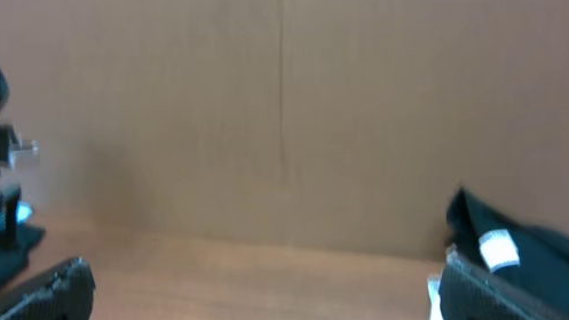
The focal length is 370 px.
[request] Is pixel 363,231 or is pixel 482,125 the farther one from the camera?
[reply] Pixel 363,231.
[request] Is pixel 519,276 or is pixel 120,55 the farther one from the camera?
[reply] Pixel 120,55.
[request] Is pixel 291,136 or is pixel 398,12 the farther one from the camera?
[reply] Pixel 291,136.
